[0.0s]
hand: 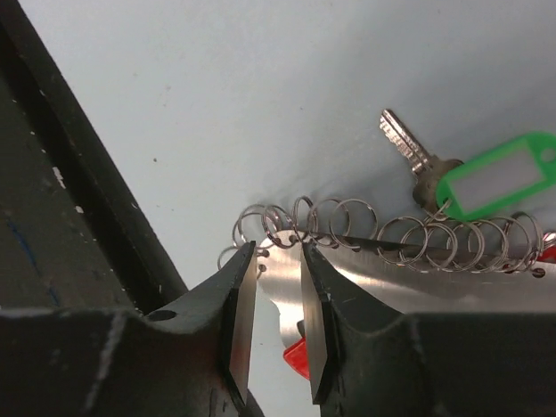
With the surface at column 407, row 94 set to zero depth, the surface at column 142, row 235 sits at 8.4 cm.
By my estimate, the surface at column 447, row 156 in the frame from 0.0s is 14.4 cm from the camera.
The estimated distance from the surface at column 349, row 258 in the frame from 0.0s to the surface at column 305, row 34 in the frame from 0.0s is 10.5 cm.
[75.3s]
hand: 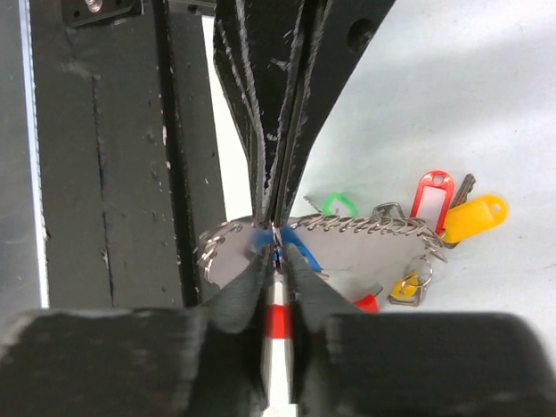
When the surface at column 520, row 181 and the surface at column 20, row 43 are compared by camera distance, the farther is the surface at column 20, row 43.
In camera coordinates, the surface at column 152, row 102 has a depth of 28.7 cm.
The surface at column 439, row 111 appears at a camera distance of 24.6 cm.
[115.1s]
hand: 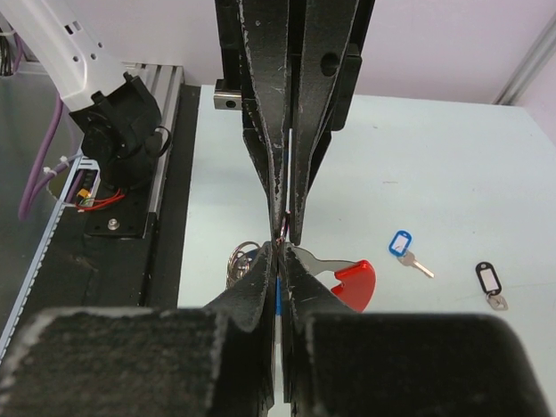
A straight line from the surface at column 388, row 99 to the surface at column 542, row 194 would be 32.8 cm long.
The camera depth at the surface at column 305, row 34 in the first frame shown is 15.5 cm.
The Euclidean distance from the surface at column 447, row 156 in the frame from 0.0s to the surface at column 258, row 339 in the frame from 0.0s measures 13.5 cm.
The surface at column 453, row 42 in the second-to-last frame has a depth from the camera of 24.7 cm.
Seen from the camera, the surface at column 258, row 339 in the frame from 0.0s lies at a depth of 19.5 cm.
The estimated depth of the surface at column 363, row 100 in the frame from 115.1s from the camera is 70.0 cm.
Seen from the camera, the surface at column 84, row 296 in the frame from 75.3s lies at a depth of 28.3 cm.
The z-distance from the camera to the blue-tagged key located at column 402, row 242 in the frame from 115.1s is 48.6 cm.
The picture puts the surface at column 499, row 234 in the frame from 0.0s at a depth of 14.2 cm.
